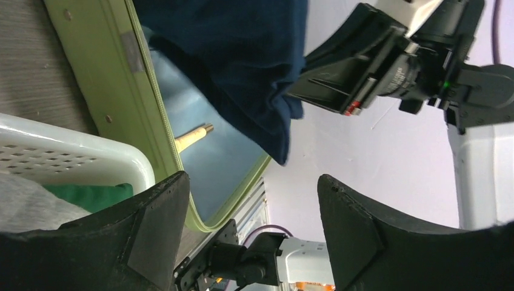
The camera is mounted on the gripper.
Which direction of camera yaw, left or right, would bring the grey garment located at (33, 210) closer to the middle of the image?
Left
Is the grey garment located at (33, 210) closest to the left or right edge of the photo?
Left
